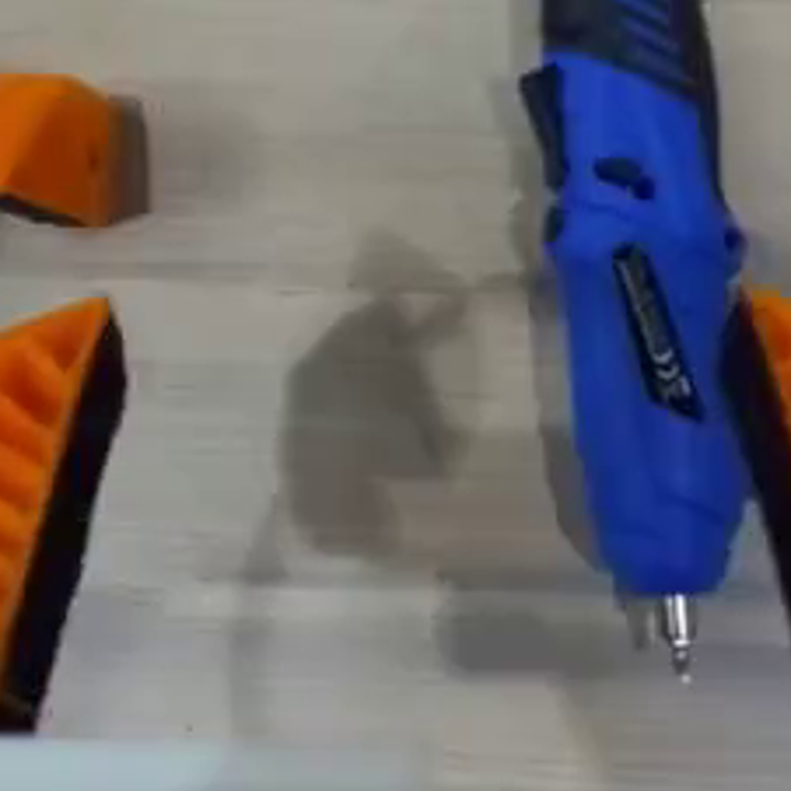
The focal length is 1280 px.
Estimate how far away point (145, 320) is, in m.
0.393
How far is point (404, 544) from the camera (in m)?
0.385
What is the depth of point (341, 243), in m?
0.392
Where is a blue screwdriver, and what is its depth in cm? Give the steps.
Position in the image: (617, 92)
Endpoints: (558, 287), (741, 258)
Size in pixels = √((741 − 558)² + (287 − 258)²) = 185 px
Physical size ≈ 5.1 cm
Depth = focal length × physical size / size in pixels = 1280 × 5.1 / 185 = 35.3 cm
